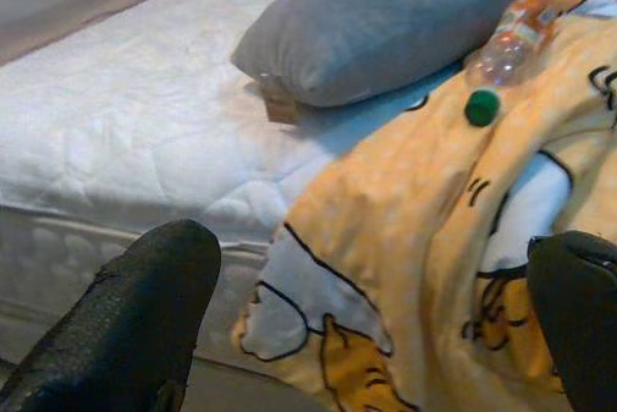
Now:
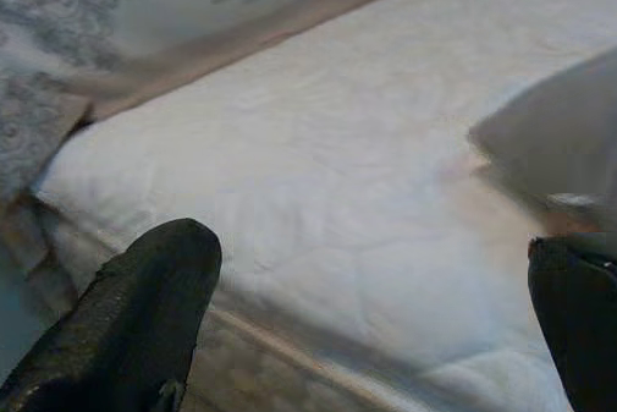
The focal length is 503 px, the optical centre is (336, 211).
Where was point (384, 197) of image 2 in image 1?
[177, 112]
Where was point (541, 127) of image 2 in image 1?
[258, 38]
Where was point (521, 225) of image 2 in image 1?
[266, 112]
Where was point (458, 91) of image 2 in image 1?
hidden
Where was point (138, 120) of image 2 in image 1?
out of view
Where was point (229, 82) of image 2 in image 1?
[53, 55]
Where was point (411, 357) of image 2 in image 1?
[193, 202]
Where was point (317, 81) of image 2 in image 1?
[132, 45]
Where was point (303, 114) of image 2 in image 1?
[119, 70]
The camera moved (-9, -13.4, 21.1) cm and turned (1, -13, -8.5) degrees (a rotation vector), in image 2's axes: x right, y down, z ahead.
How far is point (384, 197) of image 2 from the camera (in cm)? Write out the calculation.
Same point in image 1: (177, 112)
Lens distortion: small
With the camera's turn undone = (177, 112) rotated by (-1, 13, 8.5) degrees = (311, 112)
Disparity in y = 112 - 197 = -85 px
Pixels from centre = 112 - 211 = -99 px
Depth = (focal length · move down - pixels from centre · move ahead) / disparity = (503 · (-13.4) - (-99) · 21.1) / (-85) = (-6740.2 - (-2088.9)) / (-85) = -4651.3 / (-85) = 54.7 cm
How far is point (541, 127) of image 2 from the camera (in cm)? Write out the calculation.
Same point in image 1: (258, 38)
Lens distortion: small
With the camera's turn undone = (258, 38) rotated by (-1, 13, 8.5) degrees = (398, 47)
Disparity in x = 398 - 541 = -143 px
Pixels from centre = 398 - 336 = 62 px
Depth = (focal length · move right - pixels from centre · move ahead) / disparity = (503 · (-9) - 62 · 21.1) / (-143) = (-4527 - 1308.2) / (-143) = -5835.2 / (-143) = 40.8 cm
